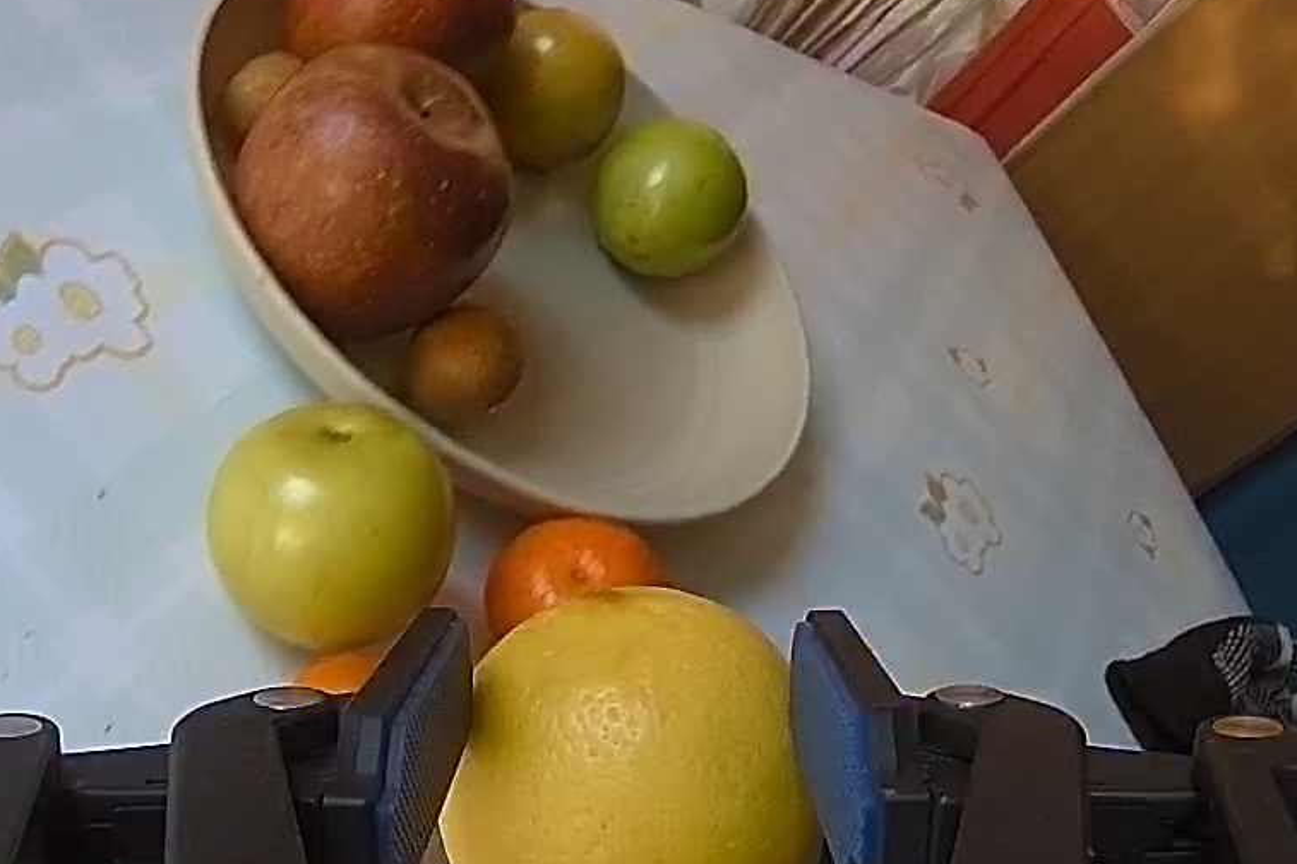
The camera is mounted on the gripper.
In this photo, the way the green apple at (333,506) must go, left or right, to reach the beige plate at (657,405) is right.
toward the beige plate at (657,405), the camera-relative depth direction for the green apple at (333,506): farther
